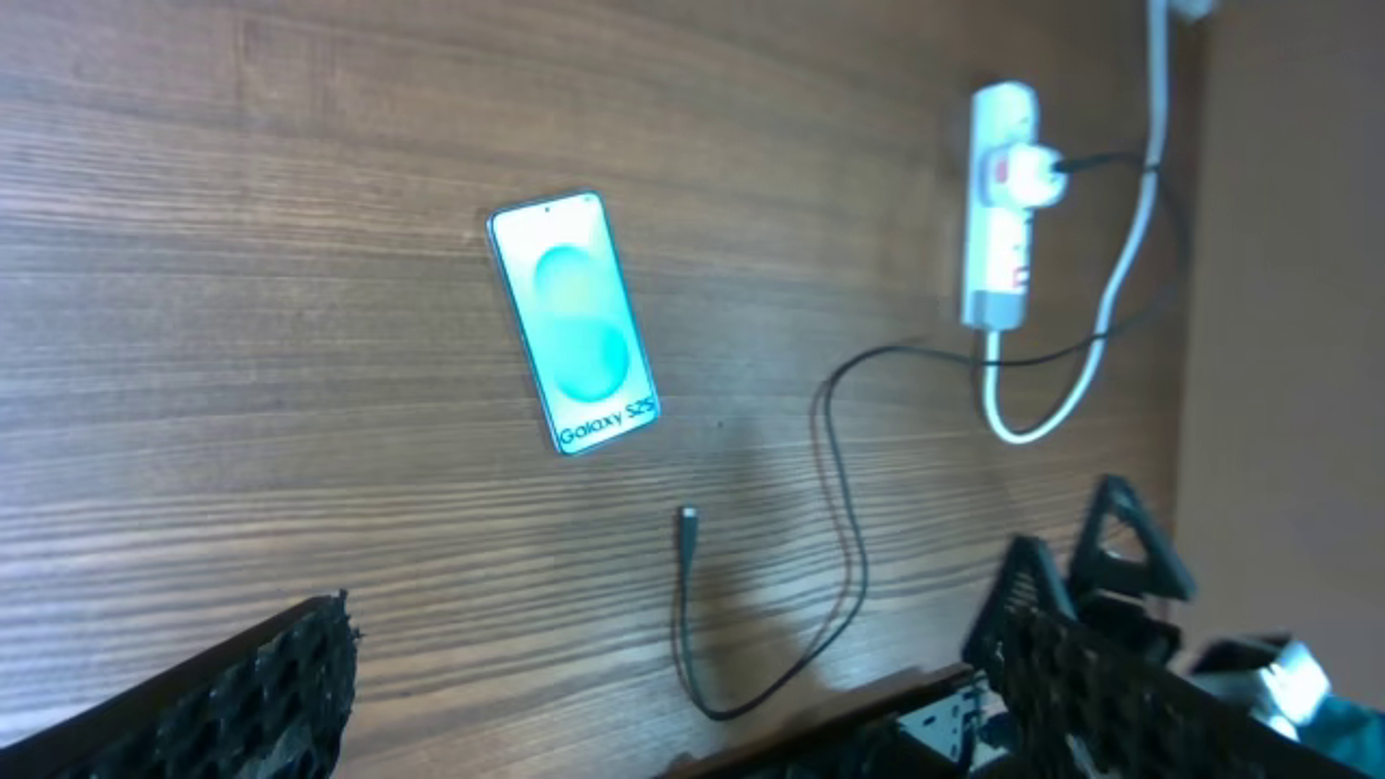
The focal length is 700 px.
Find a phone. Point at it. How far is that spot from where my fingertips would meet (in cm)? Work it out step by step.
Where the fingertips would meet: pixel (686, 640), depth ≈ 9.5 cm
Phone: pixel (550, 234), depth ≈ 39.8 cm
Forward = object depth - fingertip depth = 39.8 - 9.5 = 30.3 cm
Right of the fingertips ≈ -8.0 cm
Down from the fingertips ≈ -12.3 cm
Straight-line distance = sqrt(forward^2 + right^2 + down^2) = sqrt(30.3^2 + (-8.0)^2 + (-12.3)^2) = 33.7 cm
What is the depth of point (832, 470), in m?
0.537
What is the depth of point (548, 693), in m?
0.425
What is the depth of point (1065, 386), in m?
0.697
